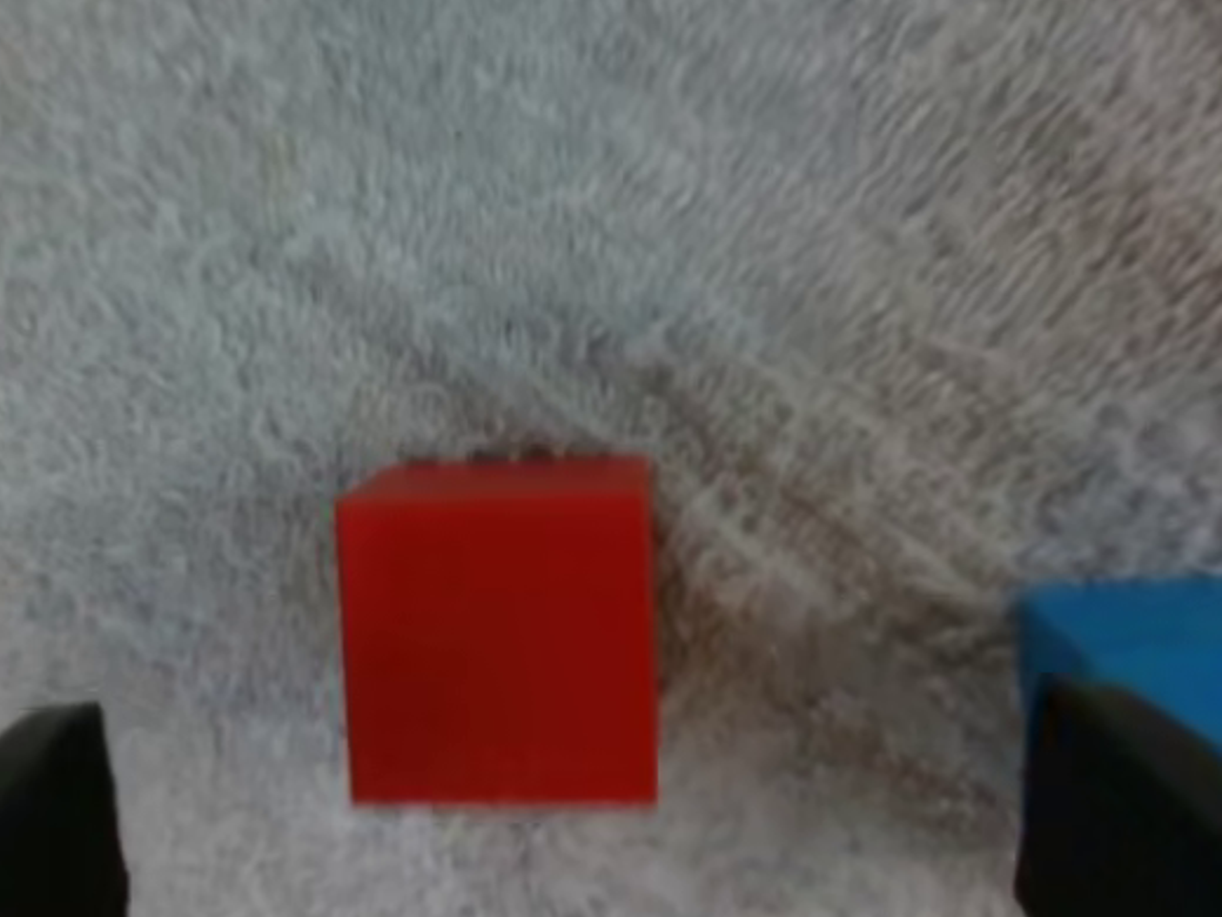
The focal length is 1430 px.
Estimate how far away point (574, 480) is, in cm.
18.0
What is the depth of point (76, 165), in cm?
20.7
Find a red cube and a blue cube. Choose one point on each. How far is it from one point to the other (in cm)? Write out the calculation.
Red cube: pixel (499, 633), depth ≈ 17.0 cm
Blue cube: pixel (1126, 657), depth ≈ 17.7 cm
Difference in the image plane ≈ 7.7 cm
Depth difference = 17.7 - 17.0 = 0.7 cm
Straight-line distance = √(difference in the image plane² + depth difference²) = √(7.7² + 0.7²) = 7.7 cm
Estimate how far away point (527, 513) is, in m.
0.168
